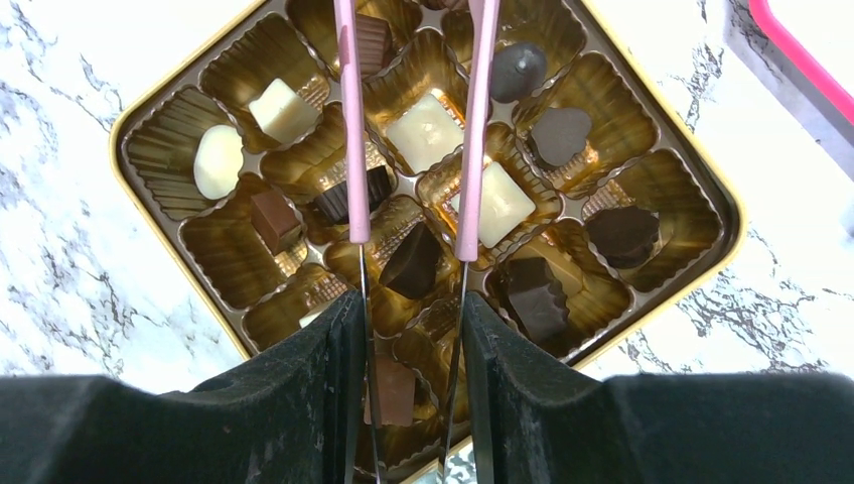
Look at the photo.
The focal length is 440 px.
What sign is the gold tin @ (645,166)'s horizontal offset from centre if leftward counts as positive, negative or positive? Return JSON.
Answer: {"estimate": "negative"}
To move the pink tray @ (796,49) farther from the frame's centre, would a left or right pan of the camera help? Return JSON.
Answer: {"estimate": "left"}
